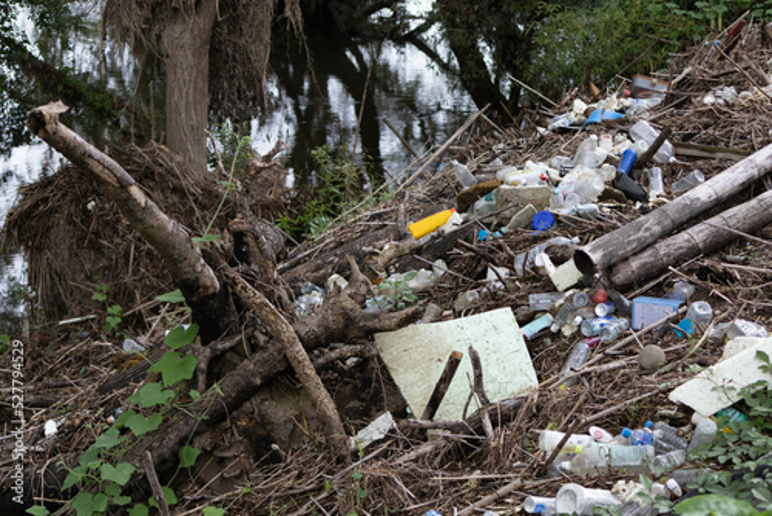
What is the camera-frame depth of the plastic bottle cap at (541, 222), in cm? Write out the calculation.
Edges: (531, 220), (555, 220)
Actual span across the line of sight ≈ 13.2 cm
Span in pixels = 555 − 531 = 24 px
Focal length ≈ 670 px
Depth = focal length × actual span ÷ span in pixels = 670 × 13.2 ÷ 24 = 368.5 cm
